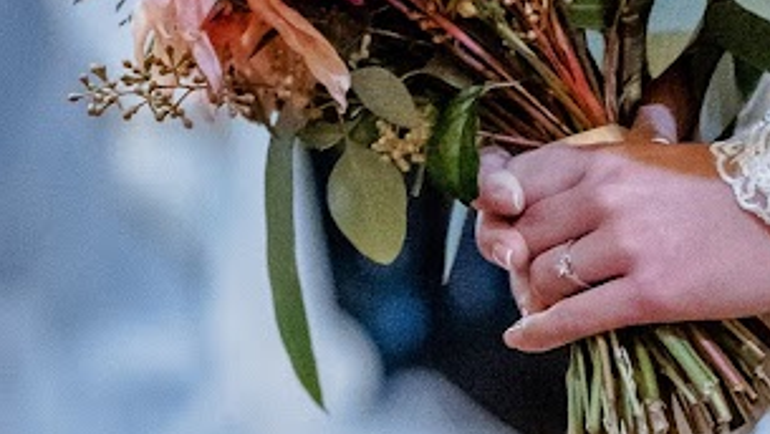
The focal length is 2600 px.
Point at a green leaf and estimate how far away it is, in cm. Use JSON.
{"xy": [286, 263], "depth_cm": 101.7}
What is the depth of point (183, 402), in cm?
142.7
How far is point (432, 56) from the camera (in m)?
0.982
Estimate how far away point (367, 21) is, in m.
0.968
